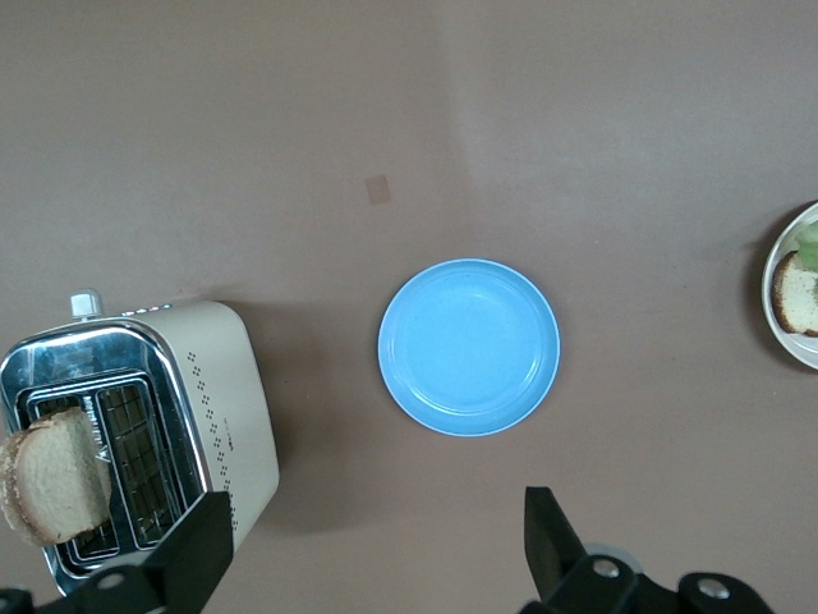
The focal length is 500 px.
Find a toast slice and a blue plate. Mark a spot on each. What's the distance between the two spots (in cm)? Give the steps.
Toast slice: at (55, 482), depth ~ 38.6 cm
Blue plate: at (469, 335), depth ~ 55.6 cm
Gap in the image plane ~ 36.1 cm
Depth gap = 55.6 - 38.6 = 17.0 cm
Straight-line distance = sqrt(gap in the image plane**2 + depth gap**2) = sqrt(36.1**2 + 17.0**2) = 39.9 cm
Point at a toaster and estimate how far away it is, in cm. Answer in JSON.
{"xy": [162, 377], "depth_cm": 39.3}
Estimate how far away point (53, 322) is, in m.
0.579
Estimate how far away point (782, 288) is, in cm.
53.2
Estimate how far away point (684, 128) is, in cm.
53.1
